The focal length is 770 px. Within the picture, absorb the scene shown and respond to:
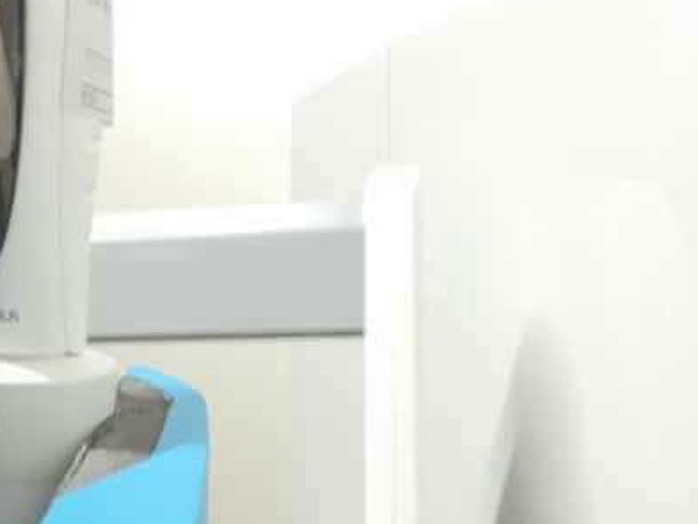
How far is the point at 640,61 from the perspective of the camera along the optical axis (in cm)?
27.5

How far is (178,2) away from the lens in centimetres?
108.2

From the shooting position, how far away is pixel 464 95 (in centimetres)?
36.3

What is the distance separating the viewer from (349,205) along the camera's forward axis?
0.295m

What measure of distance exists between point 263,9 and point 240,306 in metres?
0.859

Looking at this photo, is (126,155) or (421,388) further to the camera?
(126,155)

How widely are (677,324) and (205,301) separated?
16.3 cm

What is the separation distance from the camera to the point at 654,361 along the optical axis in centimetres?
26.6

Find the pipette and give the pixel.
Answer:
(55,157)

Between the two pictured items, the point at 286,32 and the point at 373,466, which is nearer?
the point at 373,466

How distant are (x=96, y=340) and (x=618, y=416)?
0.198 meters

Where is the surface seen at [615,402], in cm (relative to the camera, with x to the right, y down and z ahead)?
(9.3, 5.0, 27.9)

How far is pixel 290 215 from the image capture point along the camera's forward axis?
0.968 feet

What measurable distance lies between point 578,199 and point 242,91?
830mm

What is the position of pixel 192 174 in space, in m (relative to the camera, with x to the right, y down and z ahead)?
(-0.217, -0.121, 1.071)

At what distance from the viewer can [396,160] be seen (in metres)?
0.417

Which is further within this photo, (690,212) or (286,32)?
(286,32)

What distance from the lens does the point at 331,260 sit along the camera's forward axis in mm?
288
